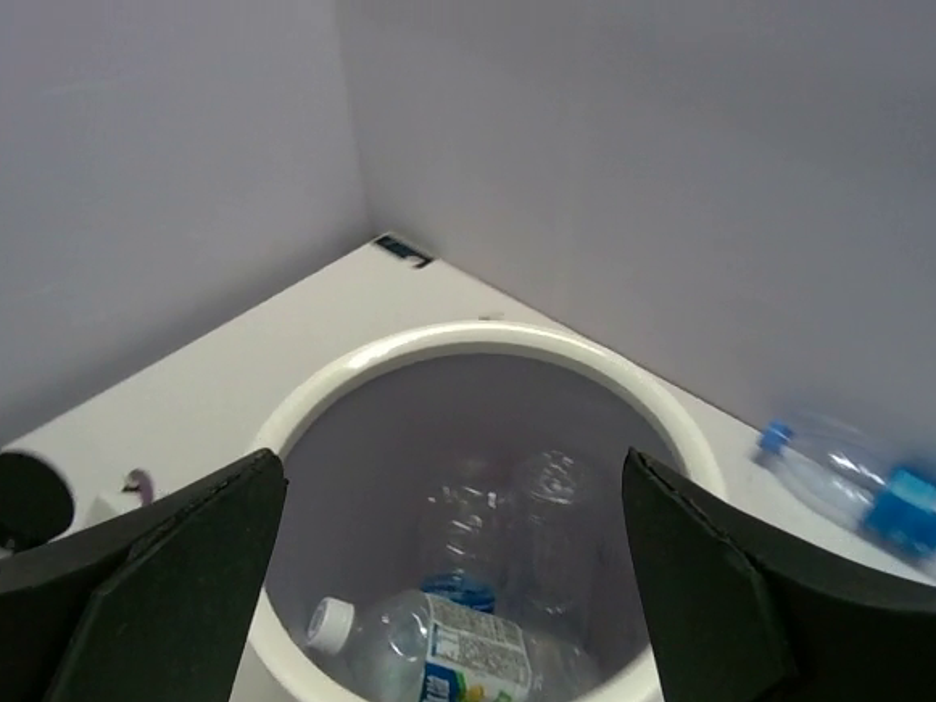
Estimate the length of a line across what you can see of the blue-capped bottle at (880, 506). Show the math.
Real size ≈ 7.5 cm
Endpoints: (864, 532), (905, 467)
Size in the image = sqrt((905 - 864)^2 + (532 - 467)^2) = 77 px
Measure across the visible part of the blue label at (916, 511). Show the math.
Real size ≈ 6.5 cm
Endpoints: (895, 546), (934, 485)
Size in the image = sqrt((934 - 895)^2 + (546 - 485)^2) = 72 px
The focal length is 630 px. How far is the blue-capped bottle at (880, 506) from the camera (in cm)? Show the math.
Distance = focal length * real size / size in the image = 630 * 7.5 / 77 = 61.4 cm
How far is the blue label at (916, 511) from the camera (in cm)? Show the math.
Distance = focal length * real size / size in the image = 630 * 6.5 / 72 = 56.9 cm
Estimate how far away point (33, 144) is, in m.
0.63
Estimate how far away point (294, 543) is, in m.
0.37
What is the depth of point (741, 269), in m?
0.61
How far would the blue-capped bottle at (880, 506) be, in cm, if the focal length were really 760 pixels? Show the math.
Distance = focal length * real size / size in the image = 760 * 7.5 / 77 = 74.0 cm
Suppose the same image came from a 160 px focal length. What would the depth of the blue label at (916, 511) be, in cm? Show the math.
Distance = focal length * real size / size in the image = 160 * 6.5 / 72 = 14.4 cm
